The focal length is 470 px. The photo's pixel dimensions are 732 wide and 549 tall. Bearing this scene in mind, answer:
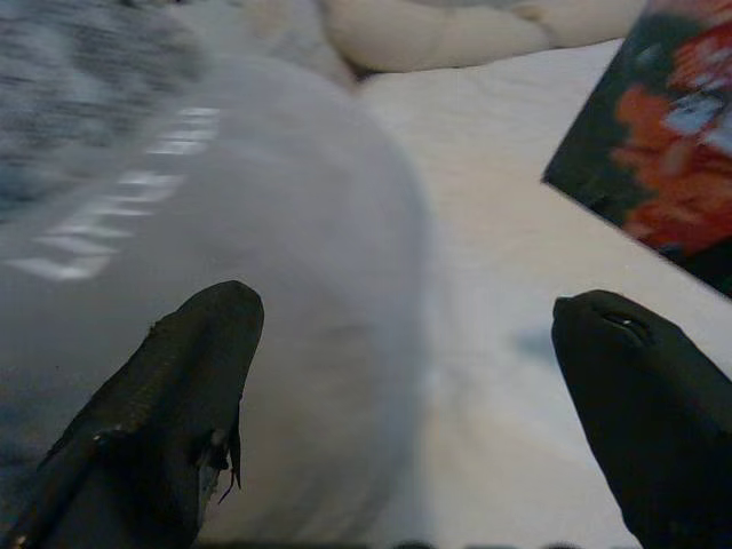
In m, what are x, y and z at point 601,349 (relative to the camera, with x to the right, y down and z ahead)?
(0.041, 0.013, 0.083)

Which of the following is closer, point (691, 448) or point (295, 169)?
point (691, 448)

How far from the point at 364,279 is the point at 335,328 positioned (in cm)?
3.7

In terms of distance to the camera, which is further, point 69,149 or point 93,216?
point 69,149

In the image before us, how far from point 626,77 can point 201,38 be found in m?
0.40

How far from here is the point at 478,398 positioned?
13.01 inches

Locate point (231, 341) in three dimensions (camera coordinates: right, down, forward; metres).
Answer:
(-0.025, 0.012, 0.085)

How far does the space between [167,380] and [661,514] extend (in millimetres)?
73

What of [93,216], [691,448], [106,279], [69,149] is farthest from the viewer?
[69,149]

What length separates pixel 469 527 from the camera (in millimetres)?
269

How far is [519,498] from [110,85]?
37.9 cm

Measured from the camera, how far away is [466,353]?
0.36 m

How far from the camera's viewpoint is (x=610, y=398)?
80 millimetres

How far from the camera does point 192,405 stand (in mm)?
69

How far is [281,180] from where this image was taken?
0.25m

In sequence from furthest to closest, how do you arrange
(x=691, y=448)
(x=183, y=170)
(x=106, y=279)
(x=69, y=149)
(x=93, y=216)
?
1. (x=69, y=149)
2. (x=183, y=170)
3. (x=93, y=216)
4. (x=106, y=279)
5. (x=691, y=448)

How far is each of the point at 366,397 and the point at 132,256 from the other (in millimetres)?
115

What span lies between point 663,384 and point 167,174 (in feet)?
0.76

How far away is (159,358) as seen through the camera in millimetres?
69

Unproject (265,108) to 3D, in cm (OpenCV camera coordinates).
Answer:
(-6.8, -11.2, 31.1)

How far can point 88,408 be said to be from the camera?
0.206ft

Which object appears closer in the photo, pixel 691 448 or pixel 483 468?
pixel 691 448

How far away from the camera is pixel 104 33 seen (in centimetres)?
33.0
